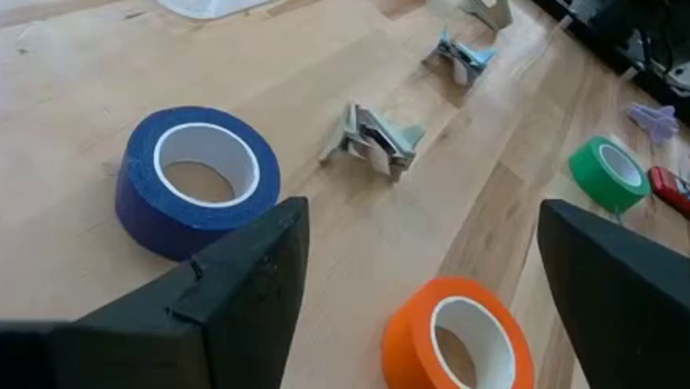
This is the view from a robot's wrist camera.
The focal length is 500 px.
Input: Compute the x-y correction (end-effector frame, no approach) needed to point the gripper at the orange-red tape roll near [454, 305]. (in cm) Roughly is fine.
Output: right 2 cm, then down 9 cm
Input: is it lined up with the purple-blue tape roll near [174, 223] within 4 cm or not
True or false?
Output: false
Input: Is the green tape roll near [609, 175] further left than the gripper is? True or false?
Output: false
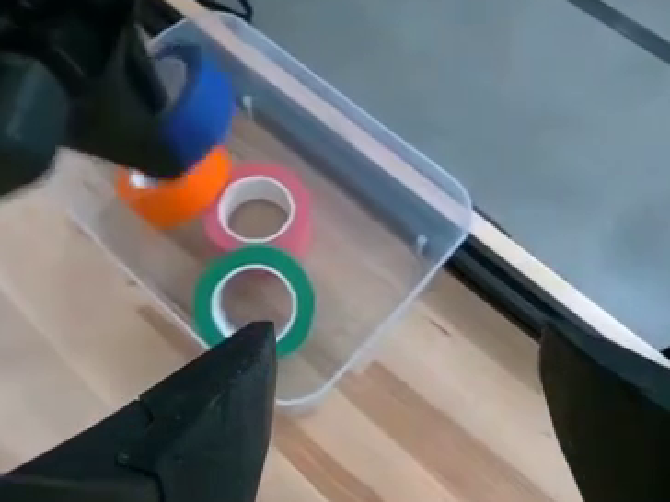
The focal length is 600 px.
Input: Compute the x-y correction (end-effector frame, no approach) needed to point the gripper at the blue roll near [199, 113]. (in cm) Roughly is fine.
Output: left 8 cm, then up 2 cm
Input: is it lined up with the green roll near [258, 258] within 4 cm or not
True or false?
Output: false
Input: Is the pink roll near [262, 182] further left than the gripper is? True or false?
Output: true
